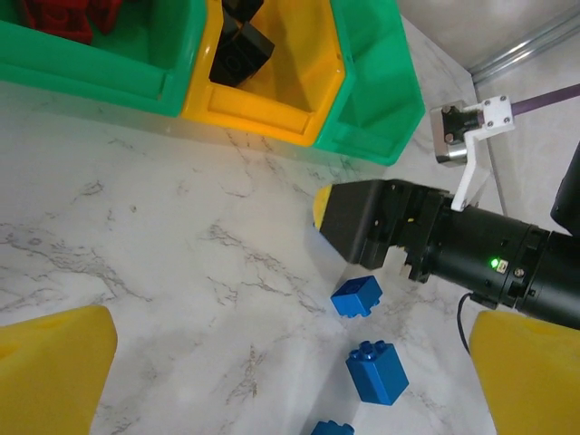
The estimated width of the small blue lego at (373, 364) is 0.043 metres.
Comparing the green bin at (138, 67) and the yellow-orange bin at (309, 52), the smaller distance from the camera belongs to the green bin.
